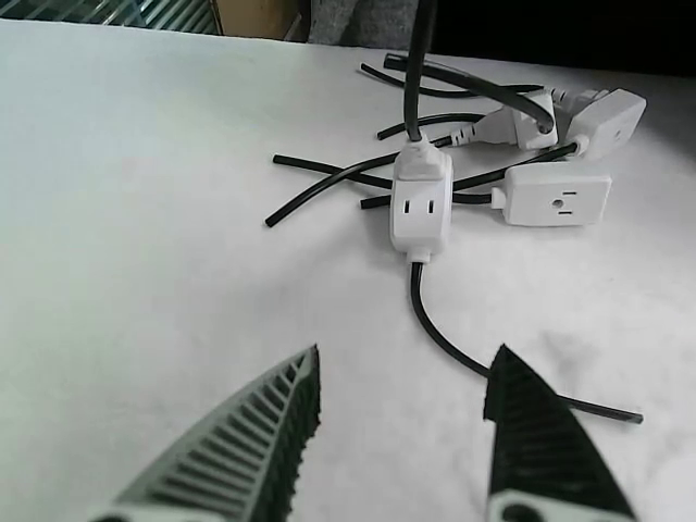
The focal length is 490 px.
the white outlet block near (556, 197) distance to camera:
9.8 in
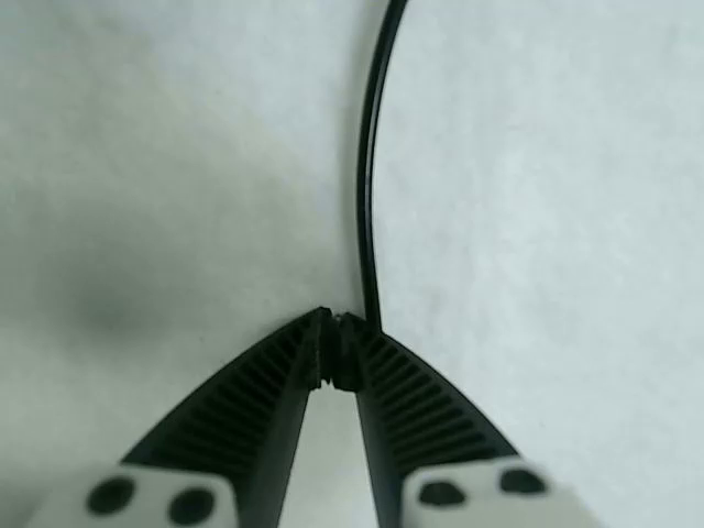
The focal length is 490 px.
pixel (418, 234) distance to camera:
5.0 in
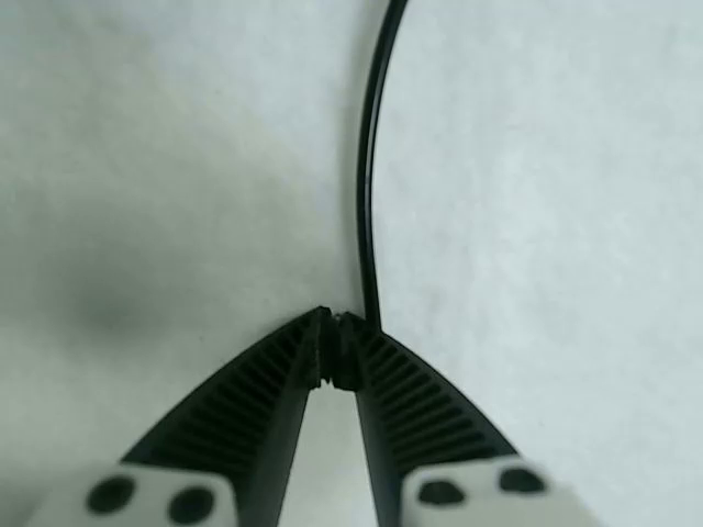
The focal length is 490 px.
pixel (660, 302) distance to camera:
5.4 in
